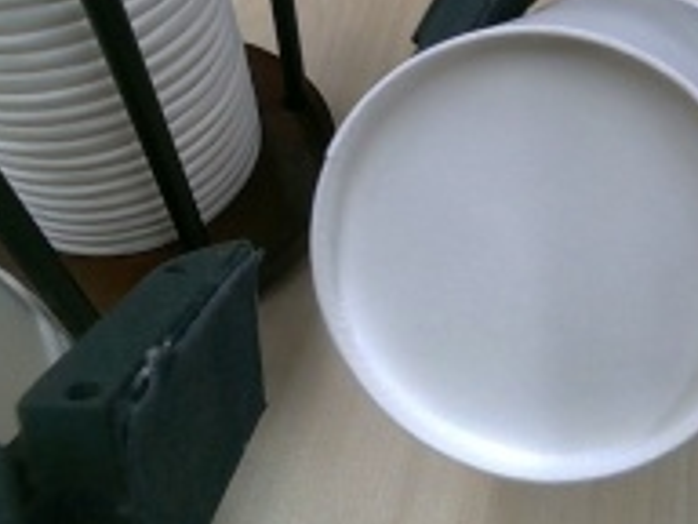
The spot at pixel x=318, y=518 has a depth from the camera of 189 millimeters.
The spot at pixel x=343, y=41 and the spot at pixel x=281, y=354 differ in depth, and the closer of them is the spot at pixel x=281, y=354.
The distance between the lens and the spot at pixel x=623, y=442 is 102 millimeters.
Depth-wise, the spot at pixel x=339, y=303 exceeds the spot at pixel x=194, y=514 by 30 millimeters.
In this image, the depth of the spot at pixel x=499, y=307 is roughly 102 millimeters.
The direct distance between the spot at pixel x=194, y=514 and the spot at pixel x=623, y=442 works out to 56 millimeters.
The vector from the spot at pixel x=499, y=307 to the spot at pixel x=318, y=518 has a length of 105 millimeters.
